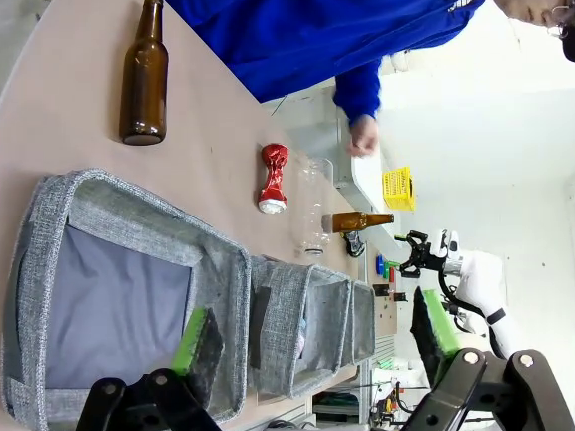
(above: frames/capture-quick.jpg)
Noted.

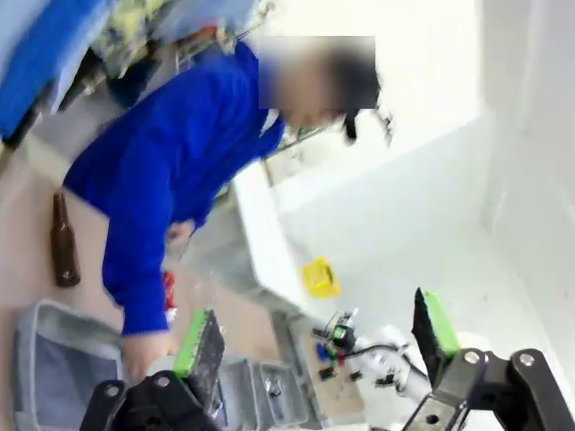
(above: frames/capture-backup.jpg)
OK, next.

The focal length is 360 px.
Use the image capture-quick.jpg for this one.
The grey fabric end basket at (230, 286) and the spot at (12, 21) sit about 1.3 metres from each other.
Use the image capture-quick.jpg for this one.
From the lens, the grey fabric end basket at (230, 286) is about 0.5 metres away.
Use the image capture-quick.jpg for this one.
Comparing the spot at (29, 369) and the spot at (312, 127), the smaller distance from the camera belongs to the spot at (29, 369).
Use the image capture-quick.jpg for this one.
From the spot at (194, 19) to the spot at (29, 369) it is 0.5 metres.
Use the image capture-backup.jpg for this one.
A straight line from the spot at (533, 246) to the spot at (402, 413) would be 2.0 metres long.
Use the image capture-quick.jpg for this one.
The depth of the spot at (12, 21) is 0.9 metres.
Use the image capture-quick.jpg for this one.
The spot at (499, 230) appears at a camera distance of 3.3 metres.
